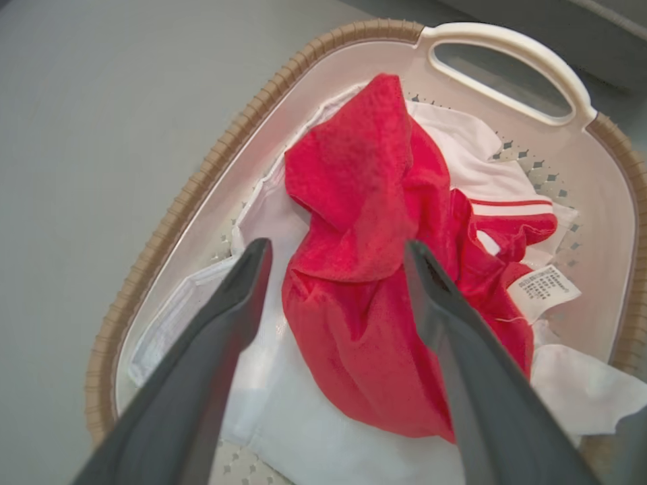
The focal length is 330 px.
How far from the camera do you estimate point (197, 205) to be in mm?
173

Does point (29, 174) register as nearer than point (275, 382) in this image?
No

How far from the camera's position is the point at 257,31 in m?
0.371

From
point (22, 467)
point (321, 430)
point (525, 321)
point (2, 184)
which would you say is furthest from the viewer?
point (2, 184)

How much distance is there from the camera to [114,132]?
33.1 cm

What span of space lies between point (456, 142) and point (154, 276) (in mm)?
203

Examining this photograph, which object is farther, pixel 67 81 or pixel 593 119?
pixel 67 81

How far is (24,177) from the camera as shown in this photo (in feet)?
1.036

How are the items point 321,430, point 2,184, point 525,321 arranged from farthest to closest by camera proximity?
point 2,184 → point 321,430 → point 525,321

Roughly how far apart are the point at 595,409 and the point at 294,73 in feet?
0.740

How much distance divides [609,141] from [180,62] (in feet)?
1.290

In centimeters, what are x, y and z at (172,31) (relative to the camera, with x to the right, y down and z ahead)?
(-17.3, -24.4, 36.7)

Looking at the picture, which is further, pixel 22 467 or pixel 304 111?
pixel 22 467

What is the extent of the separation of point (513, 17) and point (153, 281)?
13.26 inches

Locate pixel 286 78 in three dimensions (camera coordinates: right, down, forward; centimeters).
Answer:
(-2.1, -9.4, 18.5)

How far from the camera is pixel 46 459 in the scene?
0.849ft

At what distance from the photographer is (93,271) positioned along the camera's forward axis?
0.296 meters

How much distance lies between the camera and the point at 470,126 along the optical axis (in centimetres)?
21.6

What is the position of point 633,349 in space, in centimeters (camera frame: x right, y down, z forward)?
(14.9, 5.2, 15.1)

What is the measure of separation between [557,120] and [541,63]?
0.123 feet

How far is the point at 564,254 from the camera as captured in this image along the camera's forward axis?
21.4 cm

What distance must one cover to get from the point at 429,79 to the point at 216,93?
0.238 m

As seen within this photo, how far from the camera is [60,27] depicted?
0.365 metres
